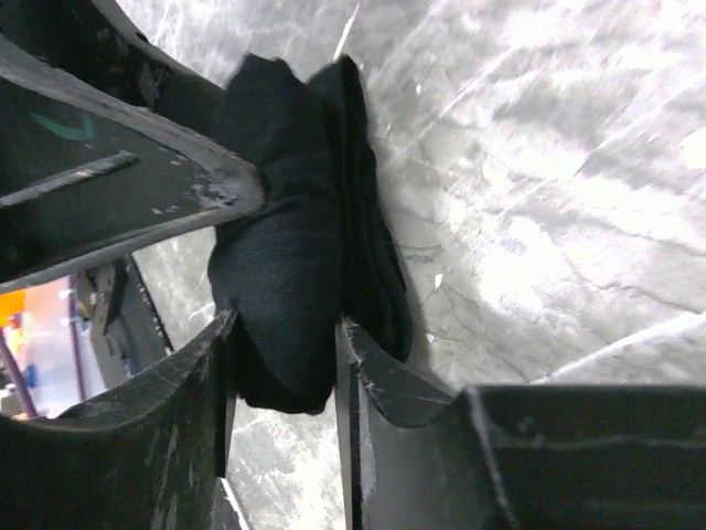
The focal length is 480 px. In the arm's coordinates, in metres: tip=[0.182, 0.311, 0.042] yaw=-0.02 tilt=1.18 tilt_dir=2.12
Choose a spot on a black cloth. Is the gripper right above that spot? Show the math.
Black cloth: pixel (305, 267)
Where the gripper would land: (290, 323)
Error right in the picture ≈ 0.014 m
Error up in the picture ≈ 0.016 m
Picture right, in the arm's axes = (cos(yaw), sin(yaw)) = (cos(-0.02), sin(-0.02)) = (1.000, -0.020)
Picture up, in the arm's axes = (-sin(yaw), cos(yaw)) = (0.020, 1.000)
Move = error right × picture right + error up × picture up = 0.014 × (1.000, -0.020) + 0.016 × (0.020, 1.000) = (0.014, 0.016) m
Goal = tip + move = (0.182, 0.311) + (0.014, 0.016) = (0.196, 0.327) m
Distance to move = √(0.014² + 0.016²) = 0.021 m
Lined up (within 0.02 m)? 0.021 ≥ 0.02, so no
